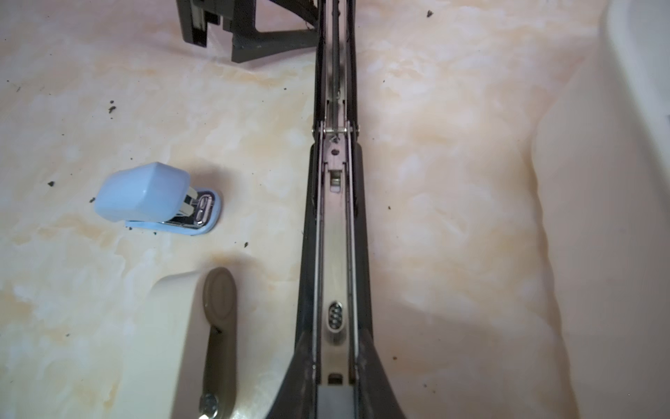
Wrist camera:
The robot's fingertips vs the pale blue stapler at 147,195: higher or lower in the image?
lower

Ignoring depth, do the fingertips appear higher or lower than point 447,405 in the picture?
higher

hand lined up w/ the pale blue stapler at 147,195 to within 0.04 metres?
no

